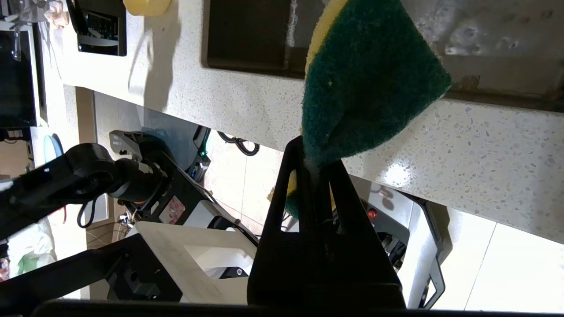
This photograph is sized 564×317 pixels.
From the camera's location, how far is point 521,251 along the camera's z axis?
2.856 feet

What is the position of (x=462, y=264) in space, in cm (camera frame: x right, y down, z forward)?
(62.7, 35.9, 96.7)

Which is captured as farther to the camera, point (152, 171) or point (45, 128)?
point (45, 128)

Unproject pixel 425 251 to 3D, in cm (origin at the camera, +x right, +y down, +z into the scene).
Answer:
(44.7, 28.0, 87.1)

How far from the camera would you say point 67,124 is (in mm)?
1011

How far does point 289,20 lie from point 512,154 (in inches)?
20.89

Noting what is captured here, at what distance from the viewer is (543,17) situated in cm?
36.3

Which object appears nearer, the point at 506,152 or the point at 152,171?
the point at 506,152

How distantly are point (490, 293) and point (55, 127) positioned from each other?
1661mm

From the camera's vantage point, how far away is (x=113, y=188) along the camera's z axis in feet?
1.774

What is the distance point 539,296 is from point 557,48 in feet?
2.836

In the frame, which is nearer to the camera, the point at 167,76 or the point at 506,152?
the point at 506,152

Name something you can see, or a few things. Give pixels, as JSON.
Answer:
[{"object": "sponge", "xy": [370, 83]}]

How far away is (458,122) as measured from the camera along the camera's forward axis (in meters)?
0.256

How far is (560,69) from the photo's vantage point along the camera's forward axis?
357 millimetres

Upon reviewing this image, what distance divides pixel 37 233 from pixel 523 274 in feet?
6.349

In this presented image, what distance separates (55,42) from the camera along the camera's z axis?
0.937 metres

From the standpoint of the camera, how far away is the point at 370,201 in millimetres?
957
